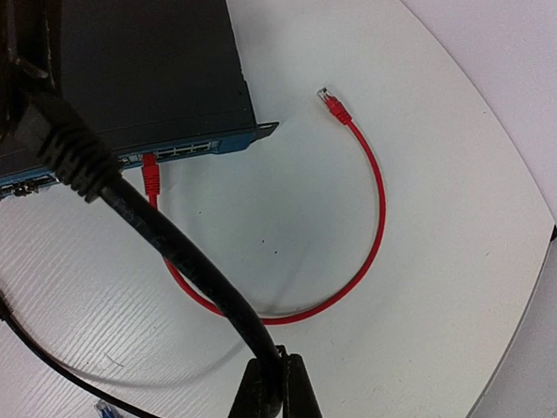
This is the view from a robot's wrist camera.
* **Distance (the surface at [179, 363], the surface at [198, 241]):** 10 centimetres.
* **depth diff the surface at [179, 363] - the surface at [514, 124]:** -16 centimetres.
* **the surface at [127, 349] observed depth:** 23 centimetres.
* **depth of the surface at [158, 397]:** 23 centimetres.
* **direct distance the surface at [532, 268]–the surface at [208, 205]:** 48 centimetres.
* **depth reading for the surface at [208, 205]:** 26 centimetres.
